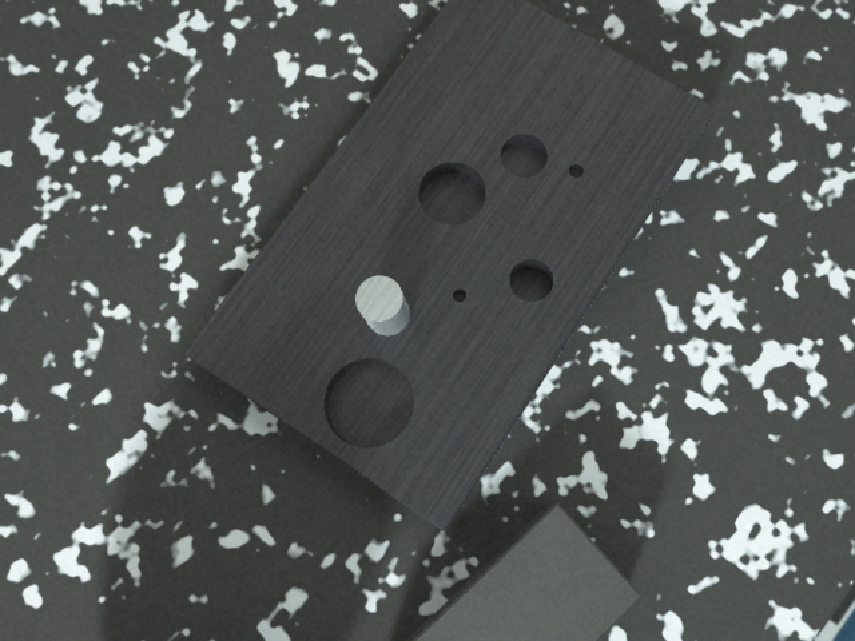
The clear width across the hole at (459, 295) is 0.5cm.
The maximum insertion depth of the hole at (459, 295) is 0.6cm.
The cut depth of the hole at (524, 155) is 0.7cm.
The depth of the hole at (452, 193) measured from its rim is 1.0cm.
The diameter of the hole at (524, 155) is 1.7cm.
